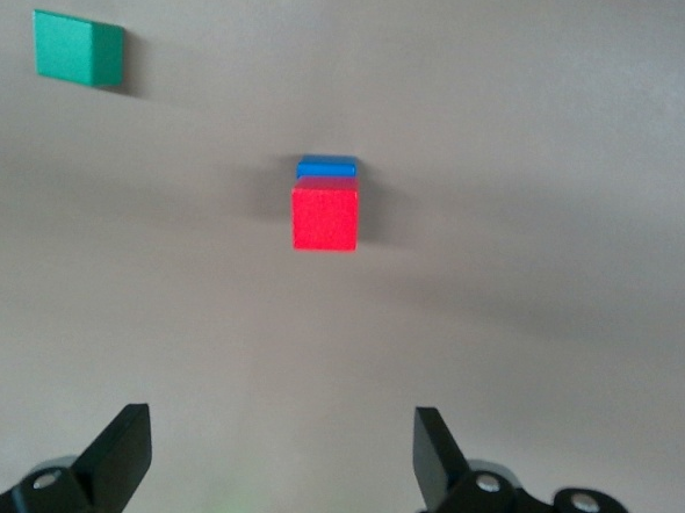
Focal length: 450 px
<question>Tell me the sideways offset of the green cube at column 77, row 50 relative to the end effector.</question>
<answer>Left 7 in.</answer>
